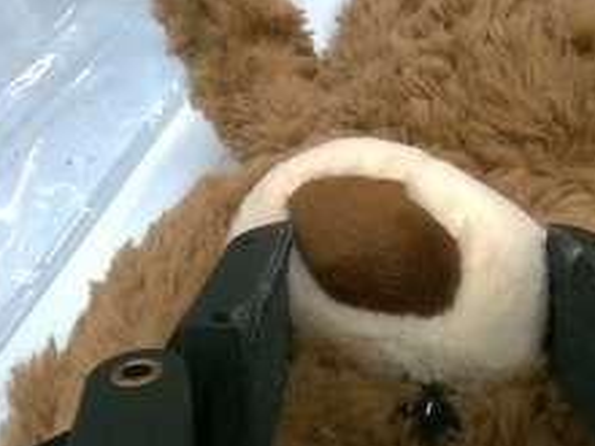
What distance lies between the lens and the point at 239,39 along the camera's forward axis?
183mm

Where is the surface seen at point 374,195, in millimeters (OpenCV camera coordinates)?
(14, -5, 105)

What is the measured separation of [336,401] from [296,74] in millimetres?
113

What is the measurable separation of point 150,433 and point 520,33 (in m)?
0.134

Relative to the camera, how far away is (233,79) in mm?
186

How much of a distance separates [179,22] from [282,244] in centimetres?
11.7

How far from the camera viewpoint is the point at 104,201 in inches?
10.46

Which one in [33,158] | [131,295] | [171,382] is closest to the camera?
[171,382]

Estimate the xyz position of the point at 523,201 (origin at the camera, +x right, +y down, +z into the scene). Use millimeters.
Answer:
(51, -5, 127)

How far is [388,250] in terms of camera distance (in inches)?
3.78

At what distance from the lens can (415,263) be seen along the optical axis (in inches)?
3.74

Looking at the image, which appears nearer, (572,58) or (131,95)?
(572,58)

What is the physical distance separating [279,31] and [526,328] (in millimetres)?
125

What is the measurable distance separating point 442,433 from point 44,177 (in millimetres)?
240

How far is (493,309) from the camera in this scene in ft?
0.302

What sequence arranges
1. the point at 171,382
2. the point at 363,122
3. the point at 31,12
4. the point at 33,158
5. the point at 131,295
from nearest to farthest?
the point at 171,382
the point at 131,295
the point at 363,122
the point at 33,158
the point at 31,12

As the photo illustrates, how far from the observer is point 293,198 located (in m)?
0.112

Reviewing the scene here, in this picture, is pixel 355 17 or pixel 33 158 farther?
pixel 33 158

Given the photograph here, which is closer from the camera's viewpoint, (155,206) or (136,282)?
(136,282)

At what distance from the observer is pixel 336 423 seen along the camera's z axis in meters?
0.093

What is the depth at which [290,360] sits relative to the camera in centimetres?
9.8

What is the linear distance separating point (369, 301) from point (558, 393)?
0.111ft

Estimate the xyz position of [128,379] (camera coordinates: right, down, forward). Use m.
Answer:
(-0.019, 0.018, 0.070)
